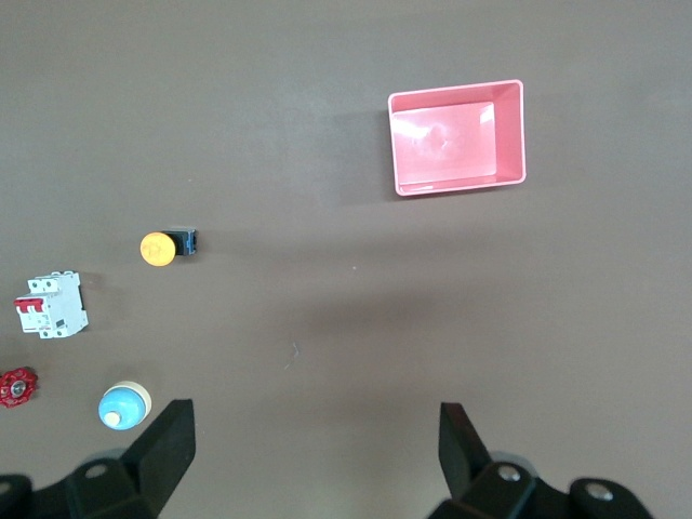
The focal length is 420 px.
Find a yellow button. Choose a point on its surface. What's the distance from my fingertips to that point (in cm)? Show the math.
Where the fingertips would meet: pixel (321, 413), depth ~ 16.4 cm
Yellow button: pixel (157, 248), depth ~ 47.0 cm
Forward = object depth - fingertip depth = 47.0 - 16.4 = 30.6 cm
Right of the fingertips ~ -20.5 cm
Down from the fingertips ~ -7.4 cm
Total distance = sqrt(forward**2 + right**2 + down**2) = sqrt(30.6**2 + (-20.5)**2 + (-7.4)**2) = 37.6 cm
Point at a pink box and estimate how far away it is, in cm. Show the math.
Pixel: (457, 135)
Edge pixels: (393, 145), (522, 131)
Size in the image = sqrt((522 - 393)**2 + (145 - 131)**2) = 130 px
Real size ~ 15.0 cm
Distance = focal length * real size / size in the image = 420 * 15.0 / 130 = 48.5 cm
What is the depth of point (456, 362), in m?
0.58
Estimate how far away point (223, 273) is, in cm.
55.5
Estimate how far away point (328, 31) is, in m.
0.50
